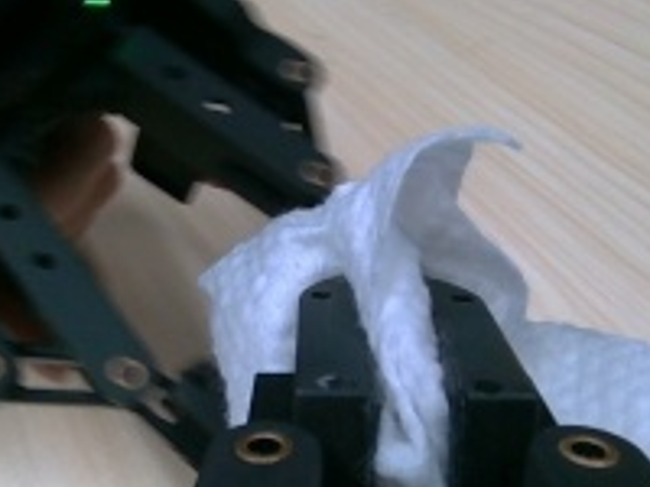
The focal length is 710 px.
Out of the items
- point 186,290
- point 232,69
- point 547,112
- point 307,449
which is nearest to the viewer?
point 307,449

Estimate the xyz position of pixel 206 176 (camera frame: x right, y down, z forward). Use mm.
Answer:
(-26, -14, 153)

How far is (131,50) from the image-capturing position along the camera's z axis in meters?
0.135

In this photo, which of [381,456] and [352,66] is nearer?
[381,456]

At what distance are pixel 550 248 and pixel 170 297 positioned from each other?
118mm

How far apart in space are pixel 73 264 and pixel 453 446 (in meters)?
0.074

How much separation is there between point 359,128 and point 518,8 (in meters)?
0.098

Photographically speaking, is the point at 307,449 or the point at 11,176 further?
the point at 11,176

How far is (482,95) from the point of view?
0.268m

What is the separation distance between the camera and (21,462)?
187mm

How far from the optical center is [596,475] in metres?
0.062

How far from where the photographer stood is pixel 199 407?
122 millimetres

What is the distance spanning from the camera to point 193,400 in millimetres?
121

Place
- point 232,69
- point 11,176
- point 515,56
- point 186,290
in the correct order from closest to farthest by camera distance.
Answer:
1. point 11,176
2. point 232,69
3. point 186,290
4. point 515,56

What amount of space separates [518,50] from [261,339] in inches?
8.96

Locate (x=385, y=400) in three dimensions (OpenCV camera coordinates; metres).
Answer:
(0.007, 0.018, 0.079)

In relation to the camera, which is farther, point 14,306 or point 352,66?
point 352,66

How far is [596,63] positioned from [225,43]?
17.9 centimetres

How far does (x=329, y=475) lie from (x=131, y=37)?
3.85 inches

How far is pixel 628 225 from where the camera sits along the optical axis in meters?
0.218

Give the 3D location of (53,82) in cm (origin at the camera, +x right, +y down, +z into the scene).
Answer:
(-5.1, -3.0, 13.3)

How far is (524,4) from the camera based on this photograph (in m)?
0.304

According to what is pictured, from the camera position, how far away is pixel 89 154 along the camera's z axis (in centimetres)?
16.9
